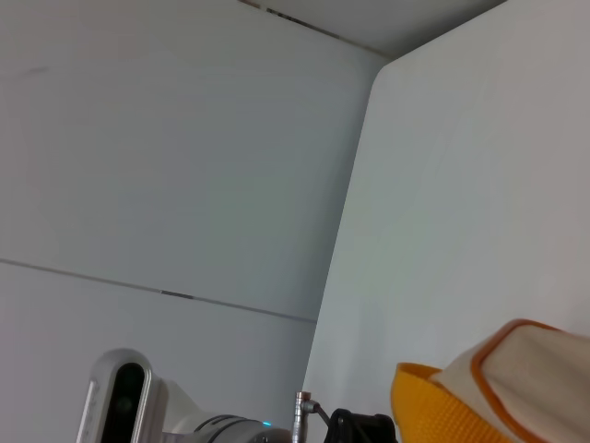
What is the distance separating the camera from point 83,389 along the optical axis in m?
0.73

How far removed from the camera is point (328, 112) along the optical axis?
810 mm

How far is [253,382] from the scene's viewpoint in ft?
2.63

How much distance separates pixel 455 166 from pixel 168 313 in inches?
17.06

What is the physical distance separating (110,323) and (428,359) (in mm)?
430

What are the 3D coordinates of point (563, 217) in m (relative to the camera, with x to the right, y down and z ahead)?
(0.184, -0.004, 0.395)

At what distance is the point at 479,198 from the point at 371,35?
0.35 m

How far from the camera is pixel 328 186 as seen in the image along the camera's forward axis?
0.82 meters

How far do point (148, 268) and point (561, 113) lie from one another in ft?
1.75

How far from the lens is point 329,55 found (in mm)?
802

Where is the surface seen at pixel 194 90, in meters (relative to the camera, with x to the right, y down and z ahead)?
(-0.142, -0.176, 0.748)

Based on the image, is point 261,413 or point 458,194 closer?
point 458,194

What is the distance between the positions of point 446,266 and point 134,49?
481mm

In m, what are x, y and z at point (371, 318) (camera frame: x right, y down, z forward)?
(0.078, 0.107, 0.623)

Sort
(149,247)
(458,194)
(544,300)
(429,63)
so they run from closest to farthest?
(544,300), (458,194), (429,63), (149,247)

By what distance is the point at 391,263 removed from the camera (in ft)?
2.00

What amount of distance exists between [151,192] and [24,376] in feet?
0.91

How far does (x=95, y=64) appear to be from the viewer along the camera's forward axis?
70.6cm

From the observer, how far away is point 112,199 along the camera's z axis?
2.378 feet

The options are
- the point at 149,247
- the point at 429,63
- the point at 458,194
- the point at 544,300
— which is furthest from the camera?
the point at 149,247

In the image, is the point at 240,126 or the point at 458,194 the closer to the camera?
the point at 458,194

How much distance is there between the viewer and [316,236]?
2.688ft

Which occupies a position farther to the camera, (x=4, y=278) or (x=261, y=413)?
(x=261, y=413)
